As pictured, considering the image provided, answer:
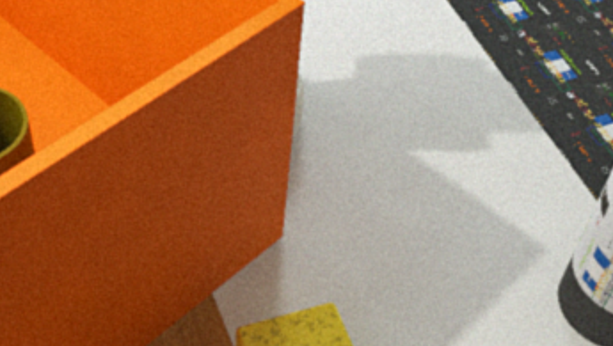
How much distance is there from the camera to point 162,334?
2.160 feet

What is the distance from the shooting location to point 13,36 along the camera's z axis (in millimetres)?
825

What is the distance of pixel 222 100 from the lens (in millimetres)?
544

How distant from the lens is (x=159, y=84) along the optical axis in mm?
500
